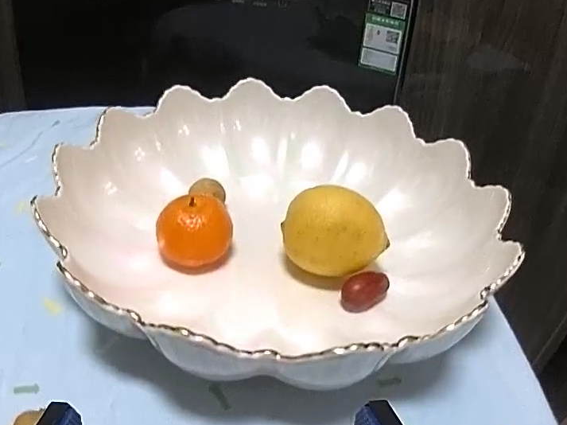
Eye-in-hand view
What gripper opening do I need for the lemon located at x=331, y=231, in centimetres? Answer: Just about 5.8cm.
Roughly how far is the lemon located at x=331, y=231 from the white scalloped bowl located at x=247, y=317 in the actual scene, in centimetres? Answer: About 6.7cm.
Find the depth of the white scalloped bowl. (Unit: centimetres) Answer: Depth: 27.2cm.
